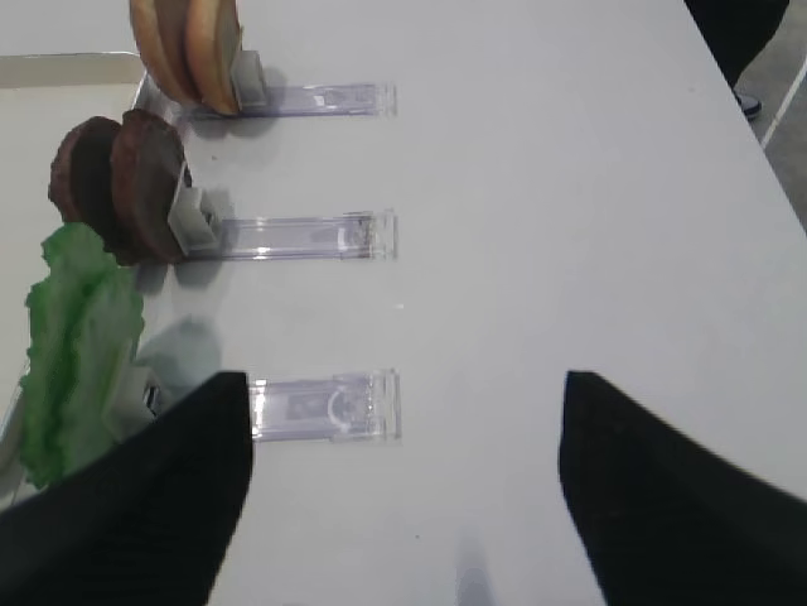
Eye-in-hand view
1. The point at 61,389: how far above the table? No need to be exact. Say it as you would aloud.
Three inches.
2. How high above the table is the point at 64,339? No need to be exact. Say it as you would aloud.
Four inches.
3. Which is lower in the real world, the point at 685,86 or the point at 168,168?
The point at 685,86.
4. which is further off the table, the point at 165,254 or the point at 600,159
The point at 165,254.
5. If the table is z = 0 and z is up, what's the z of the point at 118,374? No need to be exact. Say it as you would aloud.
Two inches.
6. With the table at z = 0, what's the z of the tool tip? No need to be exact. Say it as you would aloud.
Eight inches.
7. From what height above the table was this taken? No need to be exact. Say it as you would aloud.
Twelve inches.
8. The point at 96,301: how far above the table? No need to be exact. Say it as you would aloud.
Three inches.
